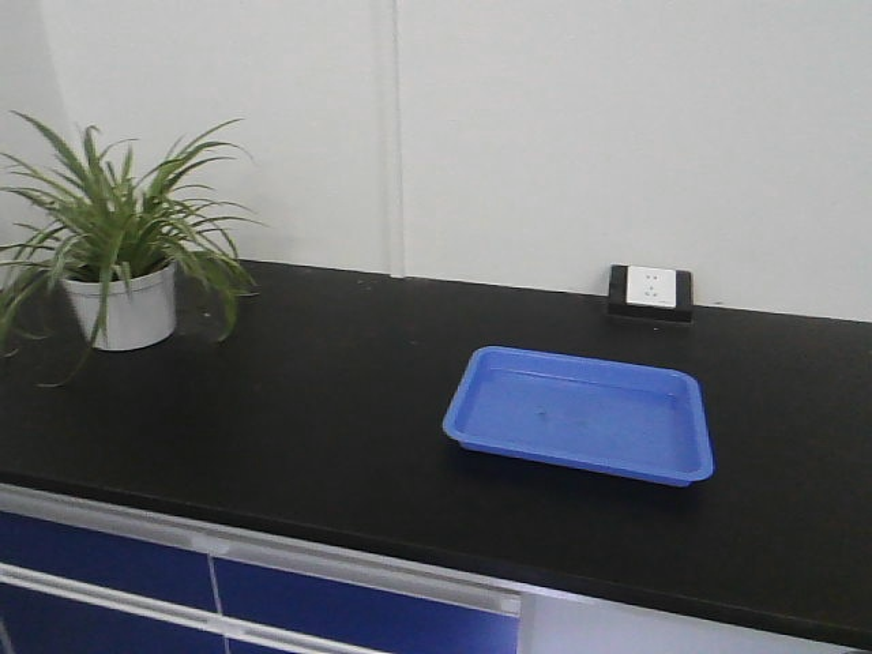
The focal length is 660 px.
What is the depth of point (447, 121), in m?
1.25
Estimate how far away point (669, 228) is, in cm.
124.2
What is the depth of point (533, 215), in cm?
127.9
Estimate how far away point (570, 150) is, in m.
1.22
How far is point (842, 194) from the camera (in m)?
1.15
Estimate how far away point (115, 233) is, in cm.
104.7
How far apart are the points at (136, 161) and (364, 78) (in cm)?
56.3
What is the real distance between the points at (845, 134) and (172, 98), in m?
1.26
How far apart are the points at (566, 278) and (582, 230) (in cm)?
10.3
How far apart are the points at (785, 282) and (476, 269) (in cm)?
58.7
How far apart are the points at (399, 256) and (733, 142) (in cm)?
66.3
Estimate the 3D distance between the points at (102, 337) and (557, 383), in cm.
72.1
